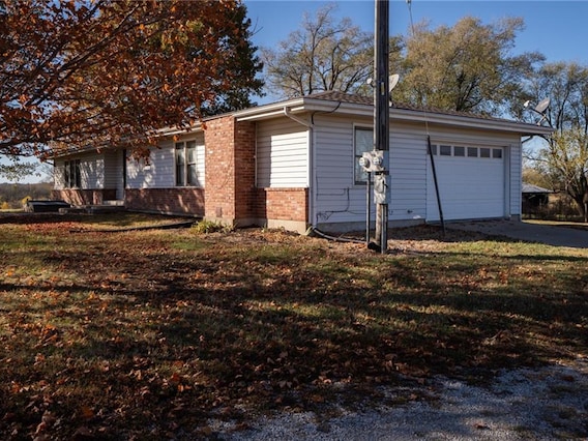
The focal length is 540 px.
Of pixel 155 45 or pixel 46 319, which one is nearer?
pixel 46 319

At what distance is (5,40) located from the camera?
5217 millimetres

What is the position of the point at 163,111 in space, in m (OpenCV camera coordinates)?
(-1.55, -1.30, 6.43)

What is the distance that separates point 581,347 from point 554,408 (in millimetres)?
1877

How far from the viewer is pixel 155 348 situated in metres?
4.81

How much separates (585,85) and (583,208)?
841cm

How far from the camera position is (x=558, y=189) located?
136 ft

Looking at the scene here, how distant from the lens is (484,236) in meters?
13.1

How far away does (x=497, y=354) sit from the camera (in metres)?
5.20

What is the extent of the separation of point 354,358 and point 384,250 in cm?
519

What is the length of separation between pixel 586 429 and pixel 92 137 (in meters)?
5.91

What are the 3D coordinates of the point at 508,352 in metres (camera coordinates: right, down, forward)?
(2.08, 1.28, 5.27)

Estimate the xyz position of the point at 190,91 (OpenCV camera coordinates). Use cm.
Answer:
(-124, -156, 655)

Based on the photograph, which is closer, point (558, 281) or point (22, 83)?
point (22, 83)

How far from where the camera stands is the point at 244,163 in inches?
551

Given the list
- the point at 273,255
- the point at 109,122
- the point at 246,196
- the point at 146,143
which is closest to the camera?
the point at 109,122

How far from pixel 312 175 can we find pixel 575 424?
9.27 m

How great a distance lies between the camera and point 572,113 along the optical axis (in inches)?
1503

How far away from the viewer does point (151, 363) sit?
445 centimetres

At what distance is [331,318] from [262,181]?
334 inches

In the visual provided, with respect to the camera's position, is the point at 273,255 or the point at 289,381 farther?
the point at 273,255

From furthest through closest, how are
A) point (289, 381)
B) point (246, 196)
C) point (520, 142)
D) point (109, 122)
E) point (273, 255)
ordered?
1. point (520, 142)
2. point (246, 196)
3. point (273, 255)
4. point (109, 122)
5. point (289, 381)

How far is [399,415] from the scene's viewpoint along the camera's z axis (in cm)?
374
